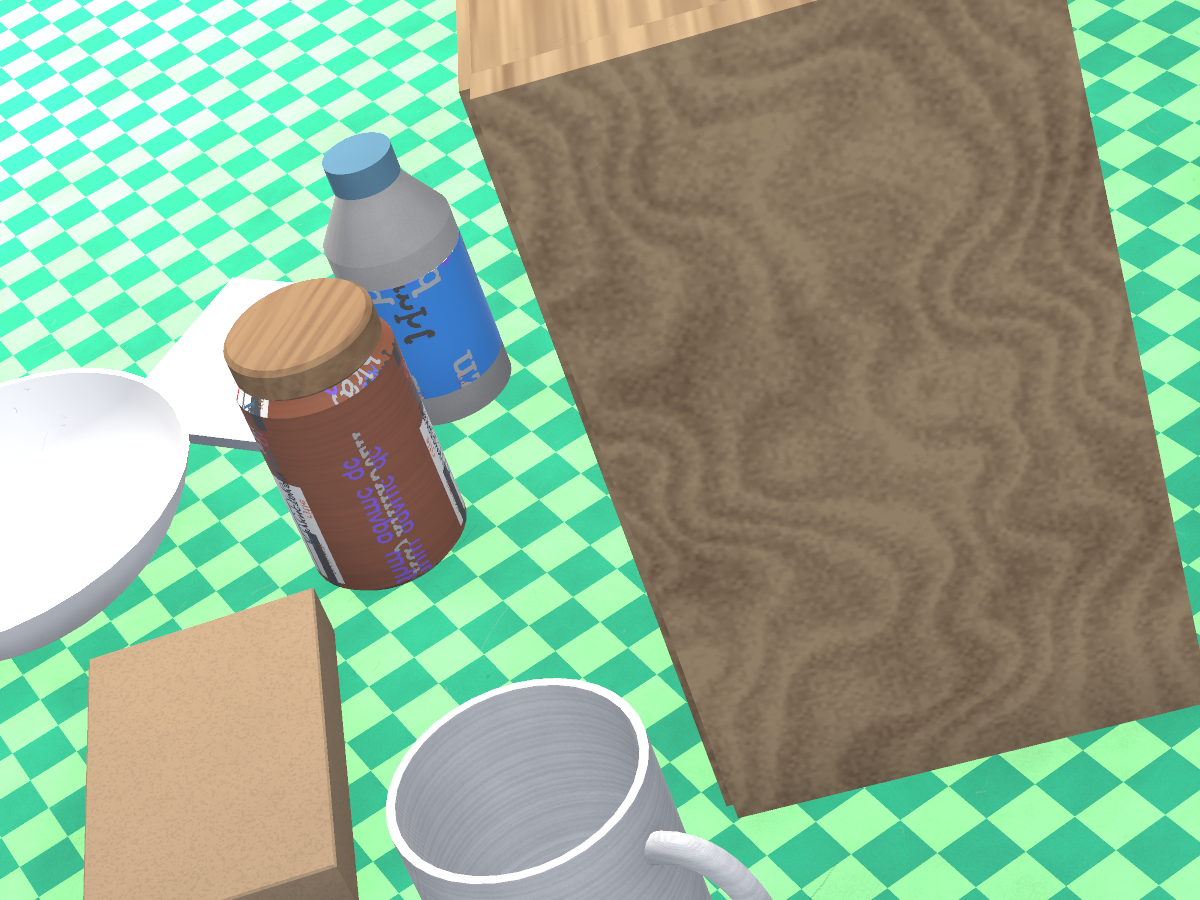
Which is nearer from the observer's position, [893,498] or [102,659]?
[893,498]

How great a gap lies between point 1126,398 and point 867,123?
133mm

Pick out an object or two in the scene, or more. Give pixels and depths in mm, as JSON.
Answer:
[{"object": "jar", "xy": [345, 434], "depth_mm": 1020}]

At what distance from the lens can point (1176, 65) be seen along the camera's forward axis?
1202 mm

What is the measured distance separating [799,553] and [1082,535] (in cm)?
9.1

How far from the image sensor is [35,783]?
1.04 m

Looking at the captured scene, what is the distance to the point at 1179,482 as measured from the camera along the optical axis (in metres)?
0.99

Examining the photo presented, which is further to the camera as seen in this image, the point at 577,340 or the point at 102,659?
the point at 102,659

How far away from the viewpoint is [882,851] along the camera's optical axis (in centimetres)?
89.2

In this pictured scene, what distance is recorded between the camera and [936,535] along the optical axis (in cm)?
85.0

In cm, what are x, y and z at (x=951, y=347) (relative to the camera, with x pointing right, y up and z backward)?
(10.7, 3.1, -80.4)

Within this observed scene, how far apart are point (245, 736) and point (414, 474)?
0.13 meters

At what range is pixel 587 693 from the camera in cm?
82.8

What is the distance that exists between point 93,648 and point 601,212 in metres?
0.42

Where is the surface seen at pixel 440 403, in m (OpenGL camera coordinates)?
(-0.069, 0.020, -1.144)

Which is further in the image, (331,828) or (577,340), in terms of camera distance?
(331,828)

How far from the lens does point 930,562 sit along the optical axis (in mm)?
856

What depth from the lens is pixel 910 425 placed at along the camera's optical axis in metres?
0.82
